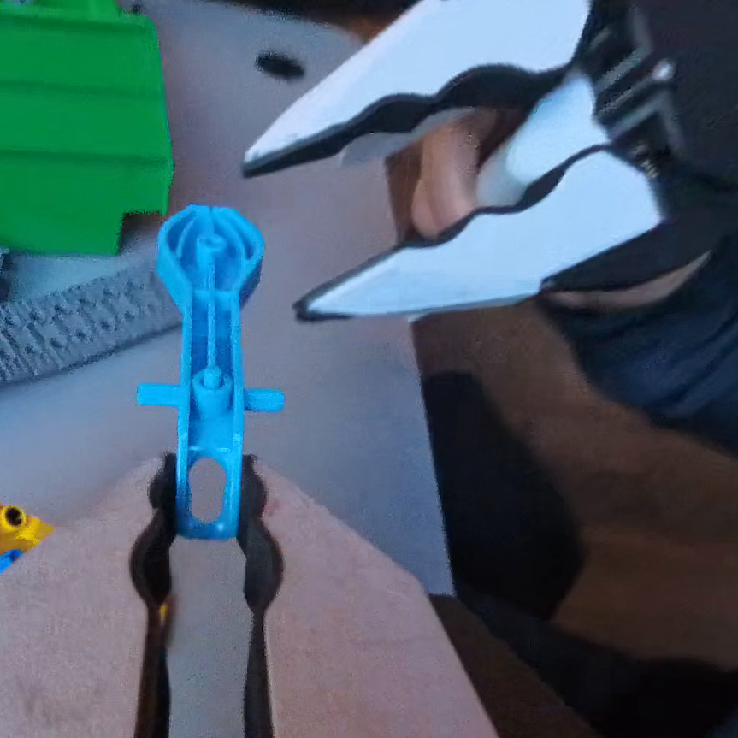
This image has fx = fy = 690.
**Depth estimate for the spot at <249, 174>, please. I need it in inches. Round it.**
8

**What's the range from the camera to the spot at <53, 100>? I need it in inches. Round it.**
10

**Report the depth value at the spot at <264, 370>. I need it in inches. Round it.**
12

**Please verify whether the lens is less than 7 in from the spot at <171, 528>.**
yes

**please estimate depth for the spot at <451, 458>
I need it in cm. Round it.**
69

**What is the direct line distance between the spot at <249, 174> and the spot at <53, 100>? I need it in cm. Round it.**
12

